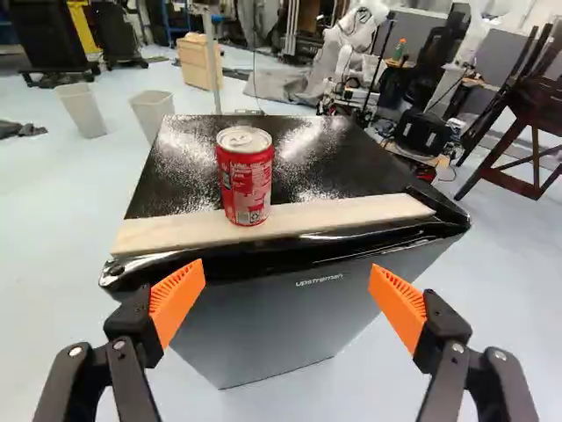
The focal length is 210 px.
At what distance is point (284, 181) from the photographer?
1.133ft

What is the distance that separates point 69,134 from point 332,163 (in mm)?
2752

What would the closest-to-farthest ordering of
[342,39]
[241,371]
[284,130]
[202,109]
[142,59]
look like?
[284,130], [241,371], [342,39], [202,109], [142,59]

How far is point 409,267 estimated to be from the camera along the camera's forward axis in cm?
35.8

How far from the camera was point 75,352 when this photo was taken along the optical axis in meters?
0.10

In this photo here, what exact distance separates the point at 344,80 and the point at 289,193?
236.9cm

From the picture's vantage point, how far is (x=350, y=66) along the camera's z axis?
217.7cm

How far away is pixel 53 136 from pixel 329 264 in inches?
114.66

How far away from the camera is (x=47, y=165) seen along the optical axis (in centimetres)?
159.8

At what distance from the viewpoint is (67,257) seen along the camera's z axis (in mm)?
1087

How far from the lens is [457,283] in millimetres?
1186

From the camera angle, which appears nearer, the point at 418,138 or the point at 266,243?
the point at 266,243

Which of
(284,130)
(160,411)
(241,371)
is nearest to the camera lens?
(284,130)

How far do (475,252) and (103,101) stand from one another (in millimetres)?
4113

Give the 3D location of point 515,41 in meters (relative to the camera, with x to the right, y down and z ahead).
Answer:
(2.408, -1.879, 2.080)

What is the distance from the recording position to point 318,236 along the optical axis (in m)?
0.28

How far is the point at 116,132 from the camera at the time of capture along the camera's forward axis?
6.785ft

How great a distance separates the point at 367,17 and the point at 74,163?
8.937 feet

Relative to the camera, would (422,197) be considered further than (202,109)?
No

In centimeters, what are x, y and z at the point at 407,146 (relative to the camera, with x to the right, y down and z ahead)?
(83.9, -51.2, 147.6)

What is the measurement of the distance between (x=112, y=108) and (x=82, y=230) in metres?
2.04

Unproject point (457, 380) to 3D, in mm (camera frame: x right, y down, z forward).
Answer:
(72, 69, 88)

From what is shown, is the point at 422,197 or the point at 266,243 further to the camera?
the point at 422,197
